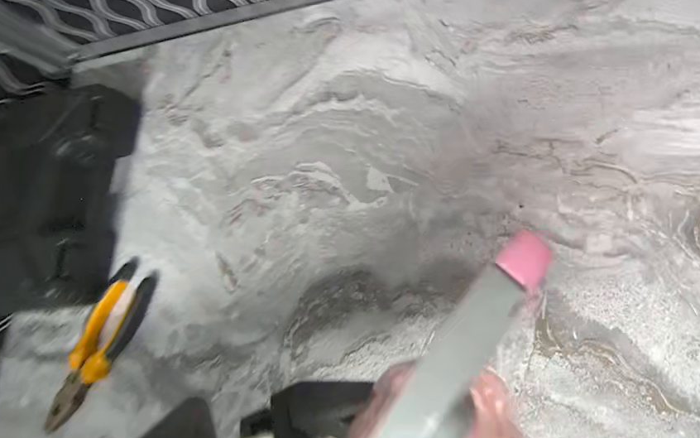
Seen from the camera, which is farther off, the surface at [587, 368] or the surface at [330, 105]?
the surface at [330, 105]
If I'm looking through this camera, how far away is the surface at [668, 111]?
approximately 17.6 inches
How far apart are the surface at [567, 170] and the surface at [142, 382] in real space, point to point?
approximately 18.8 inches
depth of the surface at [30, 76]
approximately 35.5 inches
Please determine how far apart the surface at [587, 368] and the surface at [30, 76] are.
approximately 32.7 inches
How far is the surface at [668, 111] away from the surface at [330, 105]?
approximately 14.4 inches
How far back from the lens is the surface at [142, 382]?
approximately 26.8 inches
